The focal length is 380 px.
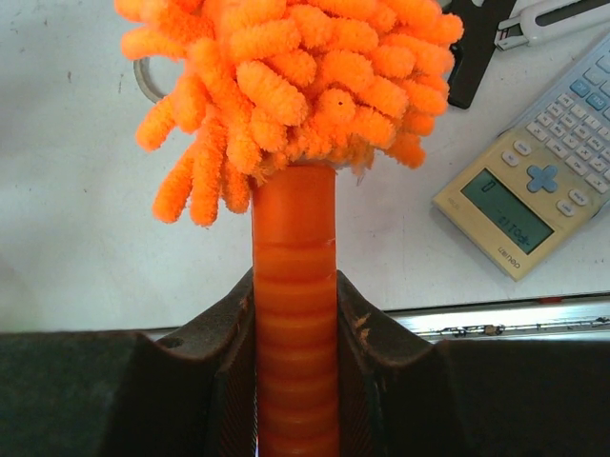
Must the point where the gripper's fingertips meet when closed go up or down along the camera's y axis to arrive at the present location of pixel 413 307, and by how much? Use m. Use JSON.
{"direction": "down", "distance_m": 0.037}

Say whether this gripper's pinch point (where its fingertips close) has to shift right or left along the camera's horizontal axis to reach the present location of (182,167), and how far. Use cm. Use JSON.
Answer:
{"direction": "left", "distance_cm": 2.8}

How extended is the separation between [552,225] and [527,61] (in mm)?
119

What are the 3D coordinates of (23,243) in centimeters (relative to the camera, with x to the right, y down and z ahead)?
(-25.9, 1.0, 34.5)

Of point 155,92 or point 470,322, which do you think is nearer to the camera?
point 470,322

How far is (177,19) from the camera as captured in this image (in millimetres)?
86

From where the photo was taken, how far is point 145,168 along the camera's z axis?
0.323m

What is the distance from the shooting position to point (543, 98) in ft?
0.823

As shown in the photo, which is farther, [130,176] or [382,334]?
[130,176]

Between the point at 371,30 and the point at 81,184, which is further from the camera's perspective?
the point at 81,184

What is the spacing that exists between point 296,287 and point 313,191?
26mm

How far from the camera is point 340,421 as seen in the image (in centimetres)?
10.1

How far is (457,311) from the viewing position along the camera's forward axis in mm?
265

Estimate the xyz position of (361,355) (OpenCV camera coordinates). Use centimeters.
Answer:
(1.1, 2.3, 6.9)

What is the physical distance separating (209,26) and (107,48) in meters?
0.318

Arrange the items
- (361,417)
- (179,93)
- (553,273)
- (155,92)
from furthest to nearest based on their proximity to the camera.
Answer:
(155,92)
(553,273)
(179,93)
(361,417)

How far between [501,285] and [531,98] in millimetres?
133

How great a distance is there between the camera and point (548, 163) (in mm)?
245

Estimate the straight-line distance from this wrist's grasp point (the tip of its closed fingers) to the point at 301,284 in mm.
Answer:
49

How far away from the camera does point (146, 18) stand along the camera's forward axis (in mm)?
87

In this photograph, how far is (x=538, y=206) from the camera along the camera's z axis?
0.801 feet

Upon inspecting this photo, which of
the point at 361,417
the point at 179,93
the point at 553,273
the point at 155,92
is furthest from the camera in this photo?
the point at 155,92

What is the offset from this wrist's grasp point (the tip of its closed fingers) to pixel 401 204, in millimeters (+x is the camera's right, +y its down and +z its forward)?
(74, -38, 128)

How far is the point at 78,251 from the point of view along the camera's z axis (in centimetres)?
33.2

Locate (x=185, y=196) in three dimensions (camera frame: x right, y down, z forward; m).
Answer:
(-0.028, -0.009, 0.090)

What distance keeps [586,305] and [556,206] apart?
0.231 ft

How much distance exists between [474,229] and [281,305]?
0.638 ft
